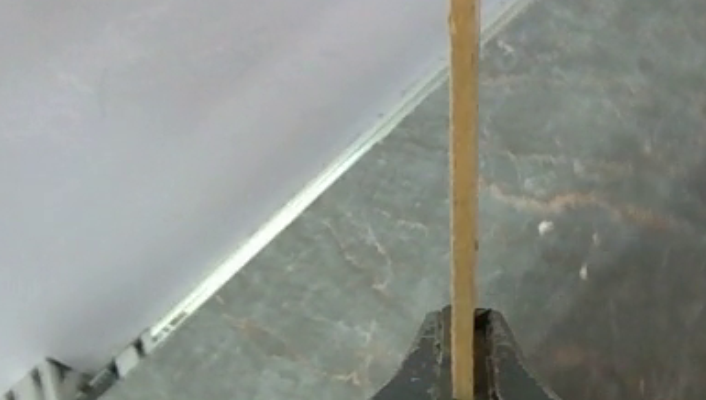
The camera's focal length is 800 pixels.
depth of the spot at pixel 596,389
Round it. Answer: I'd say 17 in.
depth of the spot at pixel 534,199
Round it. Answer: I'd say 21 in.
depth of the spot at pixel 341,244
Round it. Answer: I'd say 24 in.
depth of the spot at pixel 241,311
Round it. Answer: I'd say 25 in.
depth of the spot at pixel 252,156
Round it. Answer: I'd say 28 in.
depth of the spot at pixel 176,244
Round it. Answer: I'd say 29 in.
